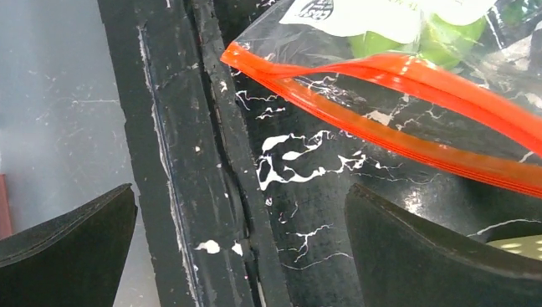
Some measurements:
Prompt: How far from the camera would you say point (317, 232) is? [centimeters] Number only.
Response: 27.3

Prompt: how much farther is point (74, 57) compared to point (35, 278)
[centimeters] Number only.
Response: 36.6

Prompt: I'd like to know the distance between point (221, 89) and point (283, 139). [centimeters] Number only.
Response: 8.0

